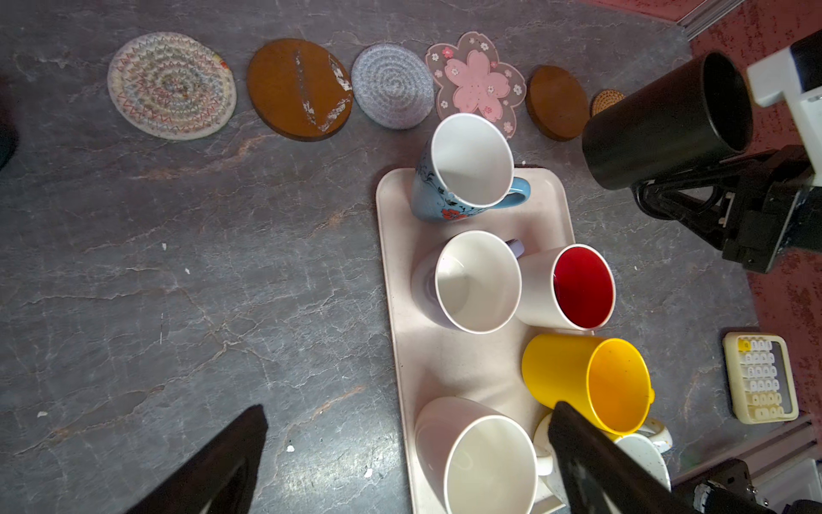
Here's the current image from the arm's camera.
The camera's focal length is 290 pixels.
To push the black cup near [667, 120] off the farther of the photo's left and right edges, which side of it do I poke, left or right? right
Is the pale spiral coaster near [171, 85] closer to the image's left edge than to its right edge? yes
